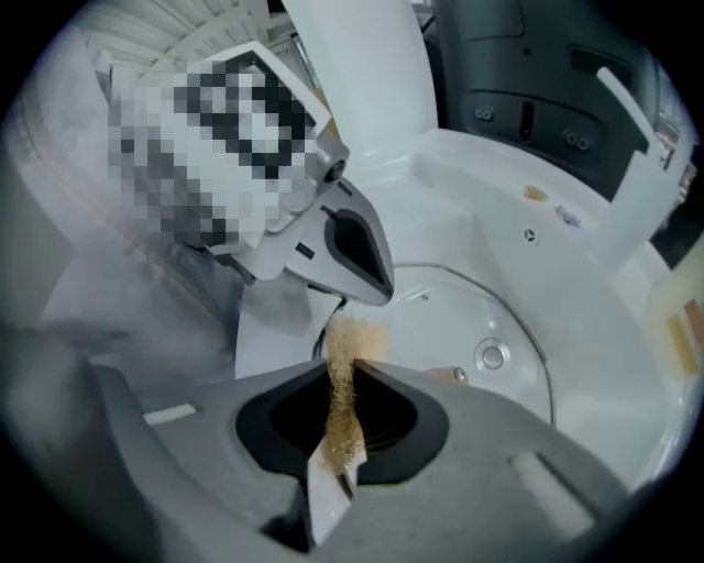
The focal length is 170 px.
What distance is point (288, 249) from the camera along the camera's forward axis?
0.320 ft

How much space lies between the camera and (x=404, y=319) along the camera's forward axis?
0.836 feet

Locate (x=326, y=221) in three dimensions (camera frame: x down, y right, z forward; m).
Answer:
(-0.041, -0.017, 0.118)

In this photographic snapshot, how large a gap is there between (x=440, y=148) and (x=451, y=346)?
0.40m

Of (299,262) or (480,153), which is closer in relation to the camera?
(299,262)

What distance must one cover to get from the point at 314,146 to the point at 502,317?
32.5 cm

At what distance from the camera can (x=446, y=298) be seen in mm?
261

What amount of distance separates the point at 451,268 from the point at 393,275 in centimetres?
18.2

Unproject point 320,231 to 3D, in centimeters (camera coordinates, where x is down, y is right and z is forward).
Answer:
(-3.3, -2.0, 11.4)

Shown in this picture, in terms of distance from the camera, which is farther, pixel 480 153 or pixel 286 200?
pixel 480 153

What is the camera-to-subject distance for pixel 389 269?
15.8 cm

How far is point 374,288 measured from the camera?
0.477 ft

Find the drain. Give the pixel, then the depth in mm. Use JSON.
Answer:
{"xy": [492, 355], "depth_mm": 187}

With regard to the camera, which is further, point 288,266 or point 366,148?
point 366,148

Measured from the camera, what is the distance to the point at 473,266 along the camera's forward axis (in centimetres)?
25.6

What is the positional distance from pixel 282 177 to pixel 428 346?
272 millimetres

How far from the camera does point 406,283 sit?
0.27m

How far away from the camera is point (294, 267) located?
0.333 ft
